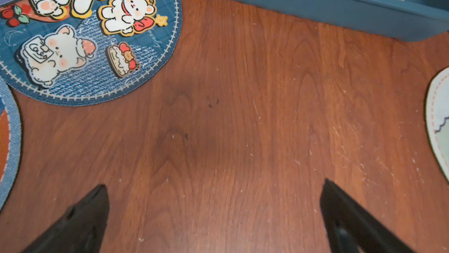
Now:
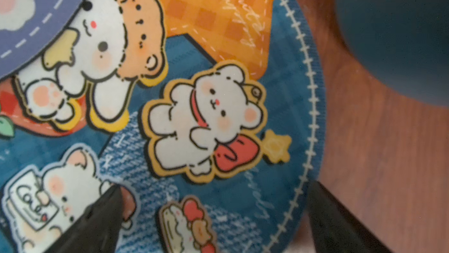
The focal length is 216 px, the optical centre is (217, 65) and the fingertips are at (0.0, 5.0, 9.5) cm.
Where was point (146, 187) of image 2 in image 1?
[100, 39]
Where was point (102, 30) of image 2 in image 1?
out of view
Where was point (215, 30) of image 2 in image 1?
out of view
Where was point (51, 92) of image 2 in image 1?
[50, 4]
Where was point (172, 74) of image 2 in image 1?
out of view
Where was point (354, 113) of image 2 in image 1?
[194, 8]
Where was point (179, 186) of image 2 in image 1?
[117, 38]
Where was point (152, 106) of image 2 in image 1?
[103, 7]
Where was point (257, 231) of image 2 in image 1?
[154, 52]
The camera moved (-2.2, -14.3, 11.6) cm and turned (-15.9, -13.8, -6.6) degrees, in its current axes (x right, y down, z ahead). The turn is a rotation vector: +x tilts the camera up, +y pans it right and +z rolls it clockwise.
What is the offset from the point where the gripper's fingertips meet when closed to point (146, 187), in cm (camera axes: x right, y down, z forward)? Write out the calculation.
Same point in image 1: (100, 39)
Lens distortion: small
Corrected for the turn = (100, 39) rotated by (15.9, 13.8, 6.6) degrees = (161, -31)
Disparity in y = -31 − 187 = -218 px
Pixels from centre = -31 − 65 = -96 px
Depth = (focal length × move down − pixels from centre × move ahead) / disparity = (216 × (-14.3) − (-96) × 11.6) / (-218) = (-3088.8 − (-1113.6)) / (-218) = -1975.2 / (-218) = 9.1 cm
Right of the camera ≈ -3.0 cm
Down from the camera ≈ 4.8 cm
From the fingertips = (right, down, depth) − fingertips = (-3.0, 4.8, 9.1) − (0.0, 5.0, 9.5) = (-3.0, -0.2, -0.4) cm
Between the fingers? maybe
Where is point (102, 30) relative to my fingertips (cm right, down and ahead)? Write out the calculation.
Same point in image 1: out of view, so can't triangulate
Depth ≈ 10.0 cm
Right of the camera = (x − centre x) × depth / focal length = (102 − 217) × 10.0 / 216 = -5.3 cm
Down from the camera = (y − centre y) × depth / focal length = (30 − 65) × 10.0 / 216 = -1.6 cm
From the fingertips = (right, down, depth) − fingertips = (-5.3, -1.6, 10.0) − (0.0, 5.0, 9.5) = (-5.3, -6.6, 0.5) cm
Between the fingers? no
